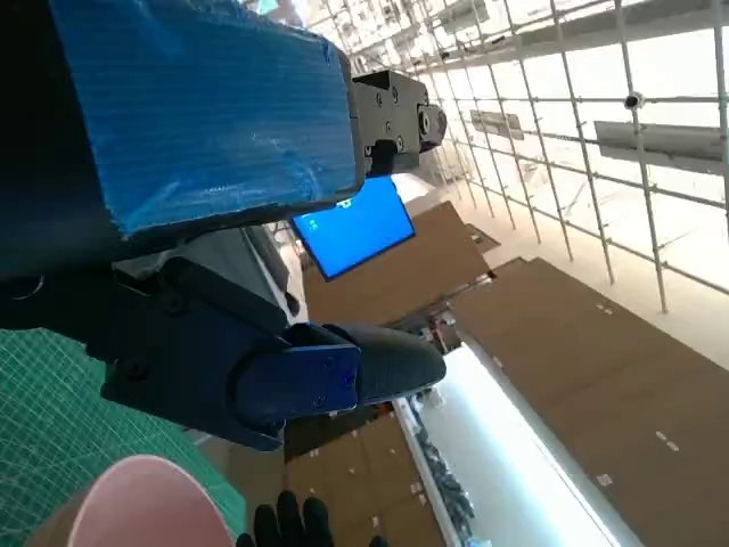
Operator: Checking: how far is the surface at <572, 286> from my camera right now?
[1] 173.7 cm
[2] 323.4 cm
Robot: [2] 323.4 cm
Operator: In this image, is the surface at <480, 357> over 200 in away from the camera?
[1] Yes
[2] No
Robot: [2] No
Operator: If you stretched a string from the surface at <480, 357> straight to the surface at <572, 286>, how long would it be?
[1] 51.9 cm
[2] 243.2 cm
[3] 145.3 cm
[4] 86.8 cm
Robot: [4] 86.8 cm
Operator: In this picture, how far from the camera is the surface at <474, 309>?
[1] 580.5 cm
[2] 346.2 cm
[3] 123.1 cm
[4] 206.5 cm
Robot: [2] 346.2 cm
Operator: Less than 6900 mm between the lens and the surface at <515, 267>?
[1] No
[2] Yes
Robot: [2] Yes
